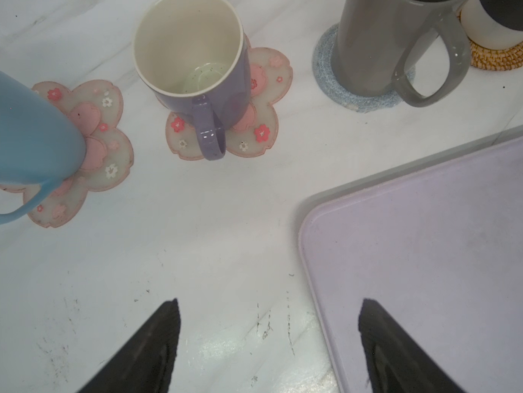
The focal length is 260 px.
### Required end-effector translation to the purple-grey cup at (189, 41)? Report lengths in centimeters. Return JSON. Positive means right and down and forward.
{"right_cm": -7.7, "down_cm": -8.1, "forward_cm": 20.5}

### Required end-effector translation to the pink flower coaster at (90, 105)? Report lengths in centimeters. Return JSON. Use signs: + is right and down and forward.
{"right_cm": -19.9, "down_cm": -2.1, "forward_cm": 22.1}

